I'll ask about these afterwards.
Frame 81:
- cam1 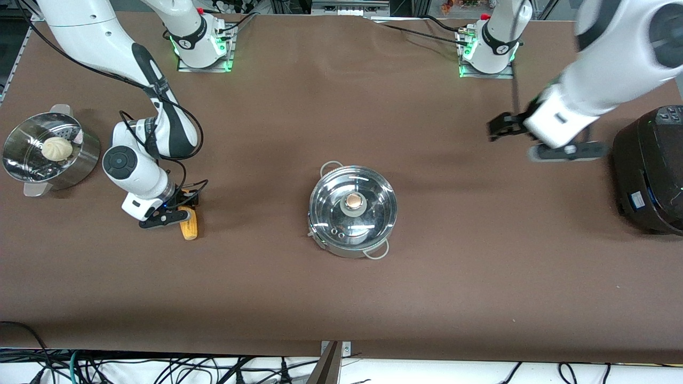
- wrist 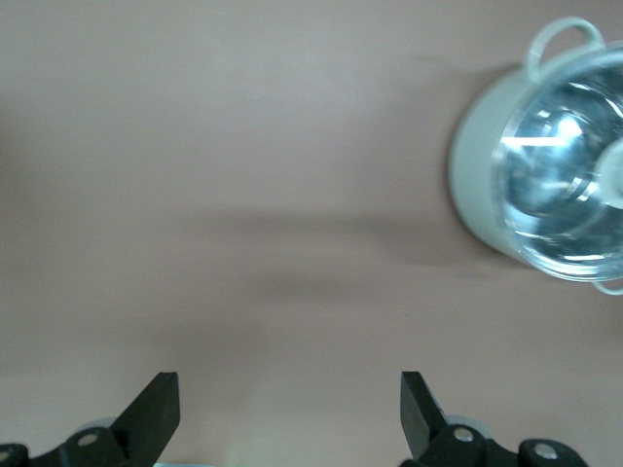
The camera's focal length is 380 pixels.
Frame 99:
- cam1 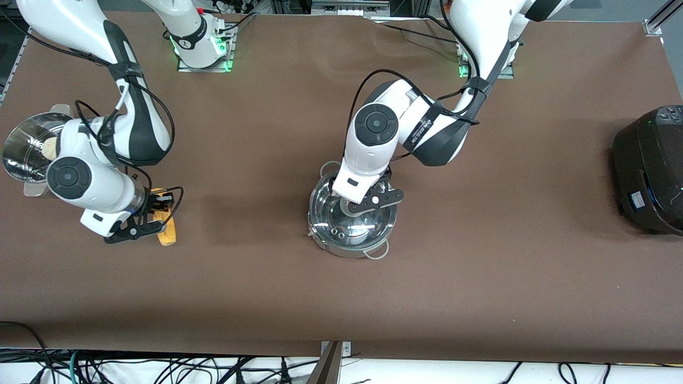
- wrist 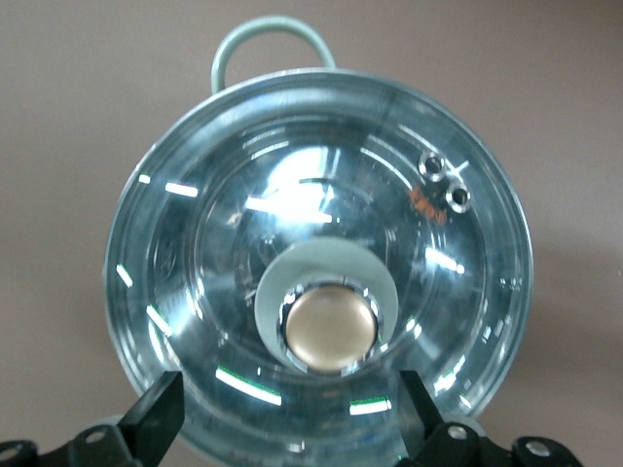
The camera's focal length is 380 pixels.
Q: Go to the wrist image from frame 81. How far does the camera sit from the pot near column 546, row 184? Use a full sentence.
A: Looking through the camera, the pot near column 546, row 184 is about 47.2 centimeters away.
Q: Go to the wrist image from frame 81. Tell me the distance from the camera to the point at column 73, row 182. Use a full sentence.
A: The distance between the lens and the point at column 73, row 182 is 50.0 centimeters.
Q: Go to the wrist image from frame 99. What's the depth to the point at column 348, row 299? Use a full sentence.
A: Judging by eye, the point at column 348, row 299 is 14.9 centimeters from the camera.
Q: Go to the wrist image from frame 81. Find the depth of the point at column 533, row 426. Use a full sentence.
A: The point at column 533, row 426 appears at a camera distance of 64.7 centimeters.
